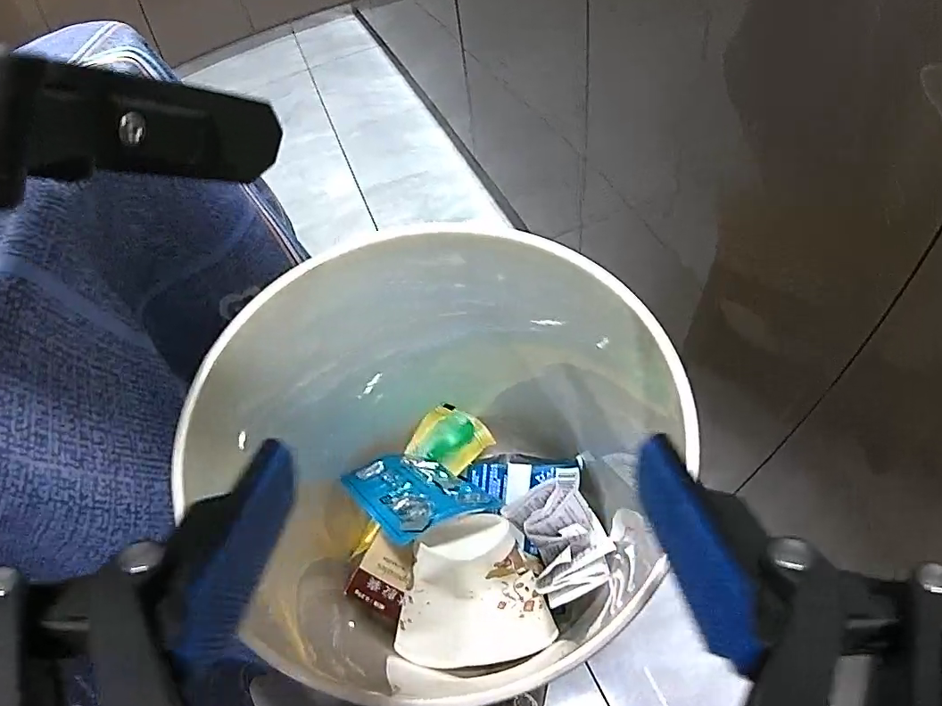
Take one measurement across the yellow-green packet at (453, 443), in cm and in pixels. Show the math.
Real size ≈ 4.6 cm
Edge pixels: (417, 425), (479, 457)
Apparent size = √((479 - 417)² + (457 - 425)²) = 70 px
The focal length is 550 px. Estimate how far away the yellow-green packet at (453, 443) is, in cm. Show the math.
Distance = focal length · real size / apparent size = 550 · 4.6 / 70 = 36.1 cm
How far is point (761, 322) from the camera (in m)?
0.365
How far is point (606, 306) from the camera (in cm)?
22.0
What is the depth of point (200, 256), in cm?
25.7
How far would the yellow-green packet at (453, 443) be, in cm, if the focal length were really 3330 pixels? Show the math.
Distance = focal length · real size / apparent size = 3330 · 4.6 / 70 = 218.8 cm
